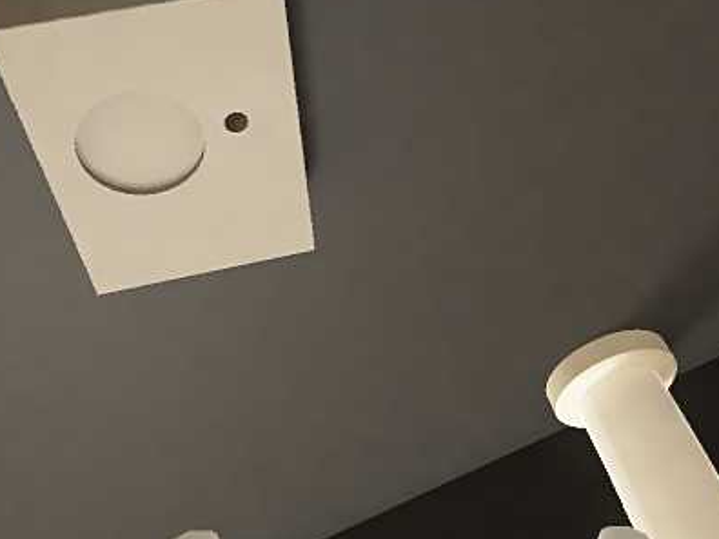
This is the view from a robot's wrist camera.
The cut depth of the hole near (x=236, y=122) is 0.008 m.
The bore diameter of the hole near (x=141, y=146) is 0.047 m.
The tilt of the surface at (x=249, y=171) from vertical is 90 degrees.
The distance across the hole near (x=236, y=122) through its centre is 0.009 m.
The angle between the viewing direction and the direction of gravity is 48 degrees.
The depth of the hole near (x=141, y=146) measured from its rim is 0.003 m.
